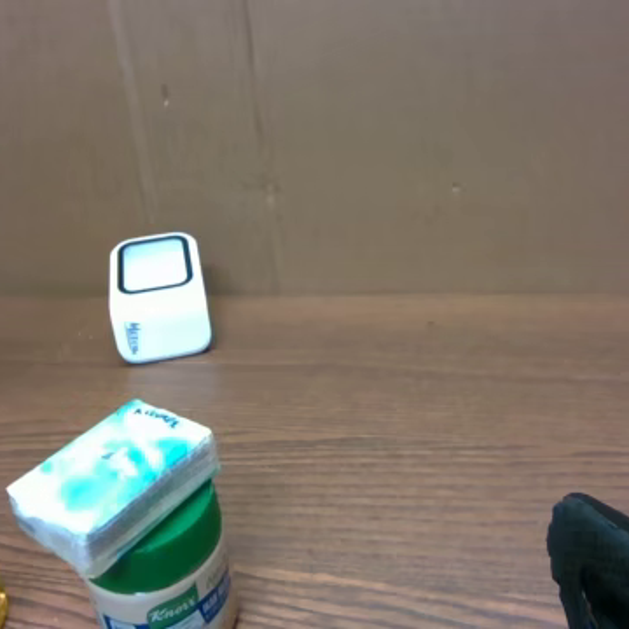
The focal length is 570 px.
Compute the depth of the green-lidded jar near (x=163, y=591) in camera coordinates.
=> It's about 23 cm away.
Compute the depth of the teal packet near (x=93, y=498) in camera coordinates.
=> It's about 22 cm away.
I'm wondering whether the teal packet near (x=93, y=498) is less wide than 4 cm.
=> no
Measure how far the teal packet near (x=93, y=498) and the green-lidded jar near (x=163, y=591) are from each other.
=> 5 cm or so.
